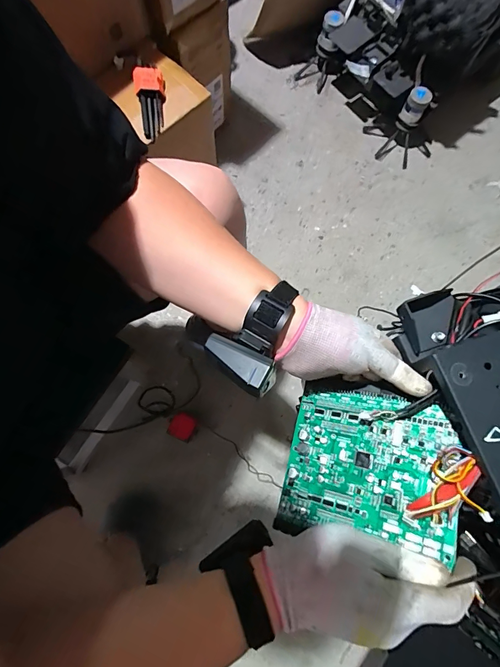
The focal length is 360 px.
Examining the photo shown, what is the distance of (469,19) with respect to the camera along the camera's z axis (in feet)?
2.763

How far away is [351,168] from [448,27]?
1.190 feet

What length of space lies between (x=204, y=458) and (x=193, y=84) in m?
0.799

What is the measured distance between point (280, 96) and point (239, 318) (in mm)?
1066

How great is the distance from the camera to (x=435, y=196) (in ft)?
3.509

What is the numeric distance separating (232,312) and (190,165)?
206 mm

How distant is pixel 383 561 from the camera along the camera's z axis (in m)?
0.275

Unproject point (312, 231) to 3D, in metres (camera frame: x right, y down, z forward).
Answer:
(0.173, -0.283, 1.010)

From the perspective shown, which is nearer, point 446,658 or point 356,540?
point 356,540

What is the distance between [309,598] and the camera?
276 mm

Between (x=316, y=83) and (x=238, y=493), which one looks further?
(x=316, y=83)

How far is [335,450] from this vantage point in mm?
365

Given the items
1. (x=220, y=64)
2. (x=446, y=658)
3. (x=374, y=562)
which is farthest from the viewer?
(x=220, y=64)

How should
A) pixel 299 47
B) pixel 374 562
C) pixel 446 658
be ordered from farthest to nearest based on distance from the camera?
pixel 299 47 > pixel 446 658 > pixel 374 562

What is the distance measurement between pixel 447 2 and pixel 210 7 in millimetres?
549

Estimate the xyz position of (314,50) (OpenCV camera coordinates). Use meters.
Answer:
(0.197, -0.866, 1.118)

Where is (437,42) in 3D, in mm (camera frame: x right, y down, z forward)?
(472, -731, 919)

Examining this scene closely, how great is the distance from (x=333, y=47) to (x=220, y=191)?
94.0 cm

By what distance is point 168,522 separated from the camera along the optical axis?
2.656 feet

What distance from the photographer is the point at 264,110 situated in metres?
1.112

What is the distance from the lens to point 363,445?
357mm

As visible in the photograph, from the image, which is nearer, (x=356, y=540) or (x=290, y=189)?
(x=356, y=540)

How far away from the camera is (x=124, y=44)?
71.2 centimetres
